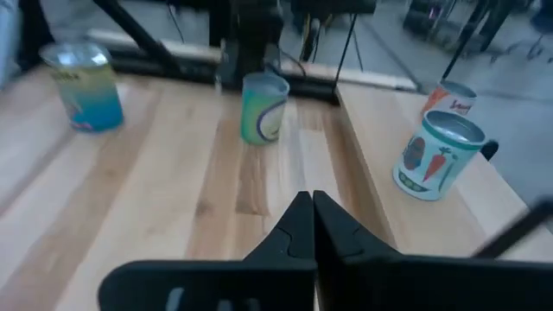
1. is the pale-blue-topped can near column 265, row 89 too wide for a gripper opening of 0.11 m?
no
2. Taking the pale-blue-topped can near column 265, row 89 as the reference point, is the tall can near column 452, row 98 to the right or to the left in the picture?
right
